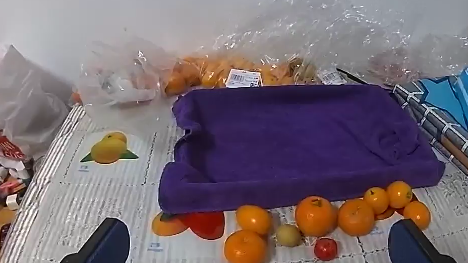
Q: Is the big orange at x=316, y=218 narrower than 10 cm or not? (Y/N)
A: Y
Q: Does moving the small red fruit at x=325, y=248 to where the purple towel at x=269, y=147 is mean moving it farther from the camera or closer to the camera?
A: farther
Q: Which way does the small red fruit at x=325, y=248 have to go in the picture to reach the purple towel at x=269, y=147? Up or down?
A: up
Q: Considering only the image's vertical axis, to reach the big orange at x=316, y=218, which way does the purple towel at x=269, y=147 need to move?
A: down
